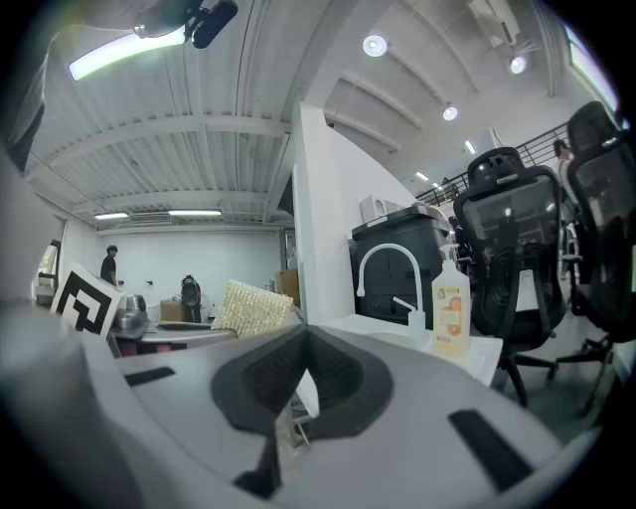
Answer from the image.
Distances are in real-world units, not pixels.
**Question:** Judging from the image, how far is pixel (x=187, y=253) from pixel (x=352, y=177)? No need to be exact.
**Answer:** About 398 centimetres.

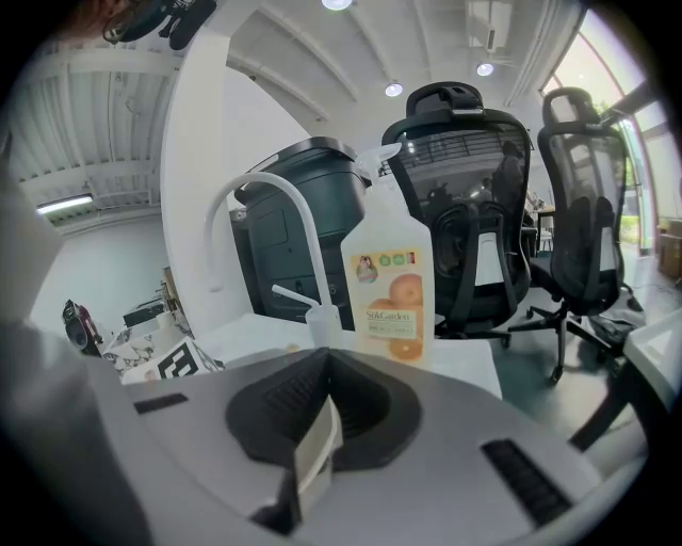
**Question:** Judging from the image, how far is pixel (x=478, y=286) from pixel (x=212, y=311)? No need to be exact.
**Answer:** About 89 centimetres.

